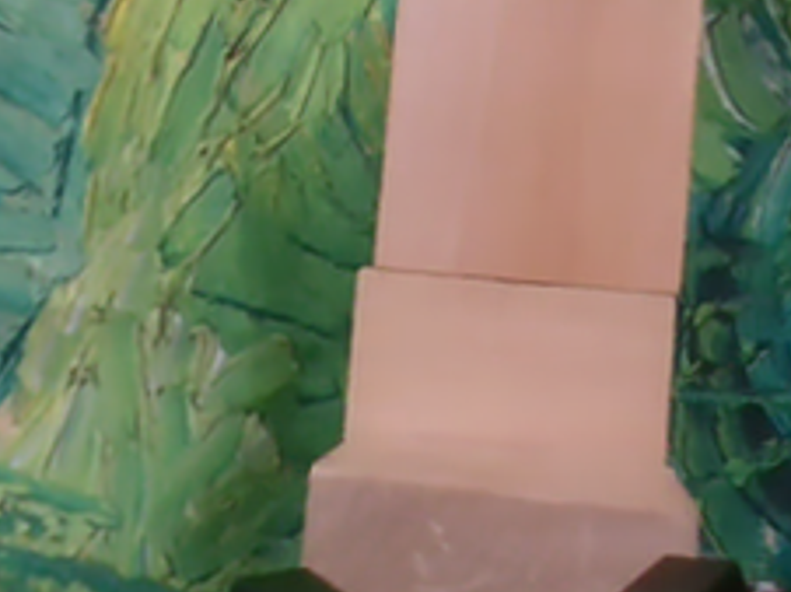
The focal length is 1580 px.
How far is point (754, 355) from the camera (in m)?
0.352
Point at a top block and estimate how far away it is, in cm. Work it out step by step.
Position in the image: (551, 54)
Opposite edges: (391, 111), (691, 138)
Size in pixels = √((691 − 391)² + (138 − 111)²) = 301 px
Actual size ≈ 5.7 cm
Distance from the camera = focal length × actual size / size in pixels = 1580 × 5.7 / 301 = 29.9 cm
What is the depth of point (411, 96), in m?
0.297
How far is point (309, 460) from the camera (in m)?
0.344
